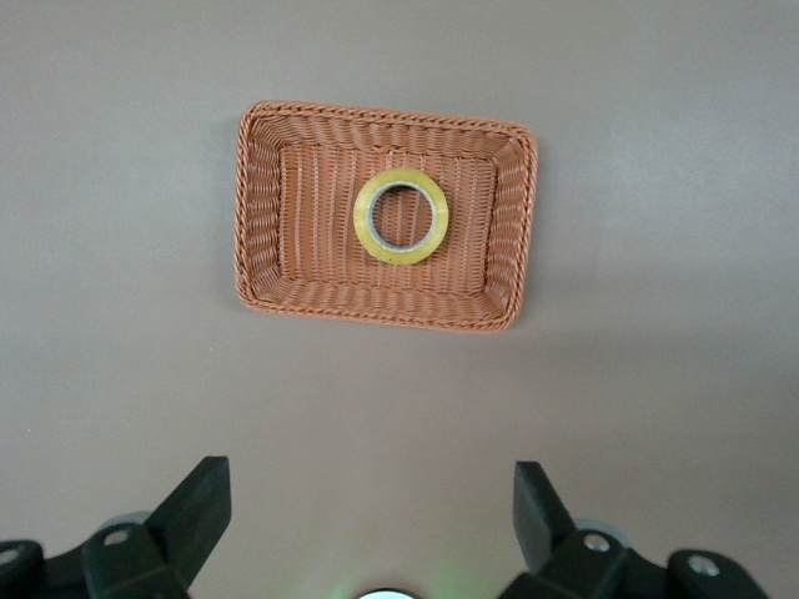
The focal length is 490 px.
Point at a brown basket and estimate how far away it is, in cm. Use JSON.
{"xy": [308, 156], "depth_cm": 61.1}
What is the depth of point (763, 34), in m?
0.581
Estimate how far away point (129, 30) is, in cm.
59.4
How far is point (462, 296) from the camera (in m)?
0.633
